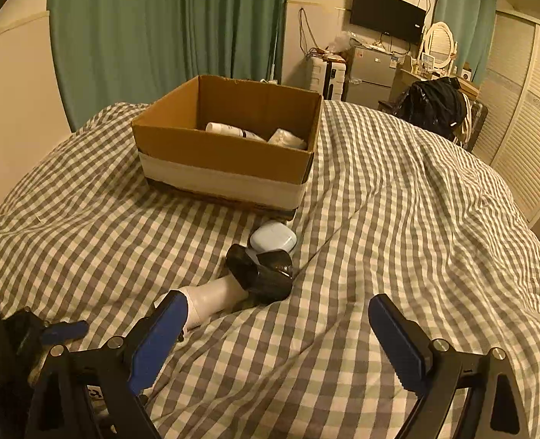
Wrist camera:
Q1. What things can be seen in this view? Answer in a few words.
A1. Open box, checkered cloth, white and black objects, curtains, suitcase, screen, mirror, gripper

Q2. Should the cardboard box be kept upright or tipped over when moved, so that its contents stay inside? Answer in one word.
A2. Upright

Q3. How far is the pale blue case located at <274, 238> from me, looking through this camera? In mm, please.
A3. Close to 280 mm.

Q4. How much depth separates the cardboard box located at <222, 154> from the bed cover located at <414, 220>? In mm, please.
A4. My estimate is 73 mm.

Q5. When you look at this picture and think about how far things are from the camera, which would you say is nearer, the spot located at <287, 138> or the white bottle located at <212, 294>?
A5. Going with the white bottle.

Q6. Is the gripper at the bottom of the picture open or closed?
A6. The gripper is open, with its two fingers spread well apart.

